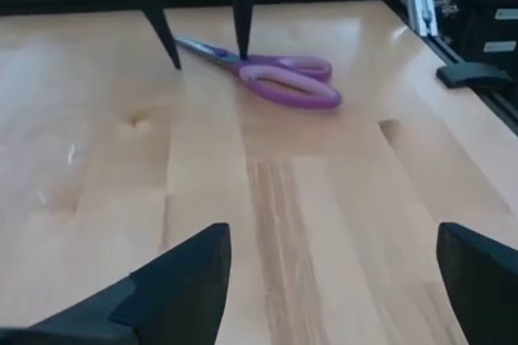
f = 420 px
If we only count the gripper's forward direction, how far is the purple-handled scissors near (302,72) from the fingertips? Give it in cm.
23.9 cm

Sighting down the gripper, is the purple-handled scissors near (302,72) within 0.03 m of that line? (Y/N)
Y

